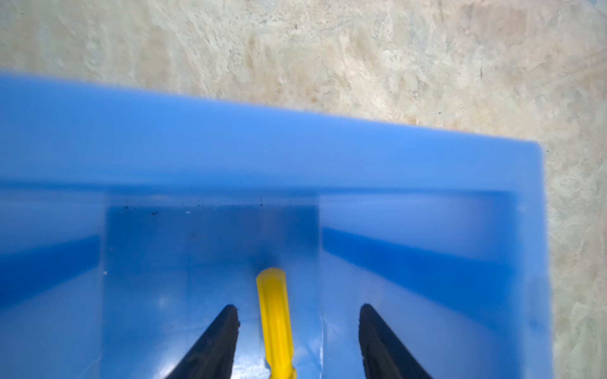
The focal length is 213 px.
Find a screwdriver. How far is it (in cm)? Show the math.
Position in the image: (275, 321)
Edges: (262, 326), (290, 322)
Span in pixels = sqrt((290 - 262)**2 + (326 - 322)**2) = 28 px
True span ~ 1.6 cm
Distance from the camera = focal length * true span / span in pixels = 213 * 1.6 / 28 = 12.2 cm
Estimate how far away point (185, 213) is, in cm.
12.5
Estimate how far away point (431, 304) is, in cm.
6.7
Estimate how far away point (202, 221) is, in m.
0.128
